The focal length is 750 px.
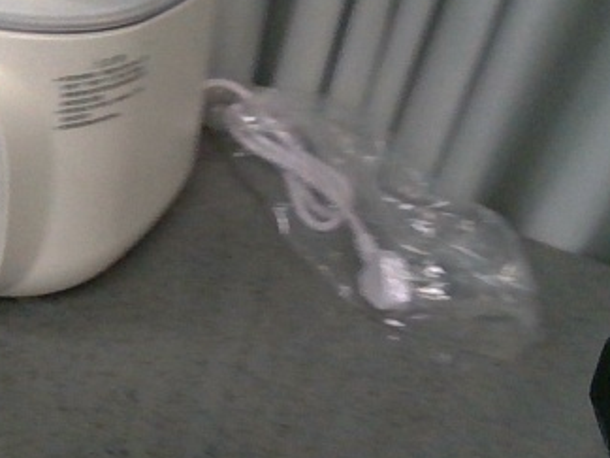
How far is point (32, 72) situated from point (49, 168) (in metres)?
0.047

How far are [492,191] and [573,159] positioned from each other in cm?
5.9

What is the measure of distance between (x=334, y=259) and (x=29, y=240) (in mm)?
210

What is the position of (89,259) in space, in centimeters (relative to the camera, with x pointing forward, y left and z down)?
(37.3, 11.0, 1.5)

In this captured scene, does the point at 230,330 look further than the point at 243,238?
No

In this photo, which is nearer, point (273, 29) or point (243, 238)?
point (243, 238)

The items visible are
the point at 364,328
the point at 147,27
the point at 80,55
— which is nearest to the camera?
the point at 80,55

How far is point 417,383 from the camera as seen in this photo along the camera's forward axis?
424mm

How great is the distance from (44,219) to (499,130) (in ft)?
1.074

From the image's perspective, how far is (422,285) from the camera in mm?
458

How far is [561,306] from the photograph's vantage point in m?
0.518

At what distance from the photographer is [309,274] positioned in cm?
47.7

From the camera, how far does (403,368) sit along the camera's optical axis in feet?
1.415

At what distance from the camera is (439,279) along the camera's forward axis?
0.462m

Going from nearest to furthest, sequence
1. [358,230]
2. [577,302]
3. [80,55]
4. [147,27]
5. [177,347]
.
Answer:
[80,55], [147,27], [177,347], [358,230], [577,302]

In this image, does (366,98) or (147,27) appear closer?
(147,27)

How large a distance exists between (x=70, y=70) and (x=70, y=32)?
0.015 metres

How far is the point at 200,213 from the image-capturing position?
1.644 feet

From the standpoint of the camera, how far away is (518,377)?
449 millimetres

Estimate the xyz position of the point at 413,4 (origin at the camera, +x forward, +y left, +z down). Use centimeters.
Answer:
(49.7, -7.0, -14.8)

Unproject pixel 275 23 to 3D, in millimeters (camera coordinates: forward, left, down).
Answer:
(553, 22, -153)

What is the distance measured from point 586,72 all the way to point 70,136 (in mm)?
365

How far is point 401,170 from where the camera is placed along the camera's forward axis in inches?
20.79
